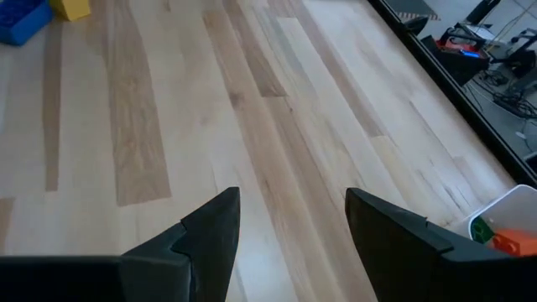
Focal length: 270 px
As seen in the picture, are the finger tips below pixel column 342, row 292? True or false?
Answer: False
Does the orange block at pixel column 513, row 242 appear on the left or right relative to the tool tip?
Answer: right
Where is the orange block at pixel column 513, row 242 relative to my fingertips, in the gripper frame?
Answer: Right: 0.247 m, then down: 0.135 m, then forward: 0.142 m
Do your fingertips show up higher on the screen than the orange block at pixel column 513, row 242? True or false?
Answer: True
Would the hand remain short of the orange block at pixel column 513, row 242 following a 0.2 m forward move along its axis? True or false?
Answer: False
